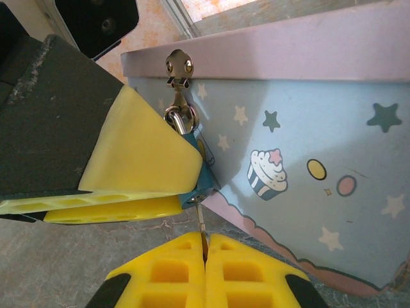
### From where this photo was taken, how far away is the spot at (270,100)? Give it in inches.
3.0

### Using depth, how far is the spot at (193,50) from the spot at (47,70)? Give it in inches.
2.0

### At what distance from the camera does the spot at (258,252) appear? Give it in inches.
3.0

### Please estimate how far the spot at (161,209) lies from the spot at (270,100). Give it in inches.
2.6

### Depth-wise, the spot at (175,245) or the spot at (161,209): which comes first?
spot at (175,245)

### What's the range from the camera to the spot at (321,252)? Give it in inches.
3.1

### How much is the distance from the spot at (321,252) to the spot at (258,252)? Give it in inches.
0.8

